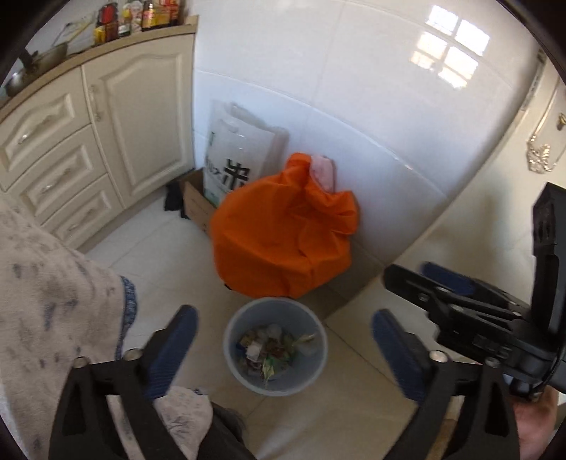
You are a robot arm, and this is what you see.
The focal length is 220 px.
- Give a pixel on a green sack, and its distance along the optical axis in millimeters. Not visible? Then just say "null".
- null
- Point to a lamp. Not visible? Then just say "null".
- null
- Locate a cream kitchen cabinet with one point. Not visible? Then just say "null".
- (142, 127)
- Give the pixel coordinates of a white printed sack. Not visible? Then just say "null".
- (234, 159)
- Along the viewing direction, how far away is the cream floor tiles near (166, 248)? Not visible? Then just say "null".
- Roughly 840 millimeters.
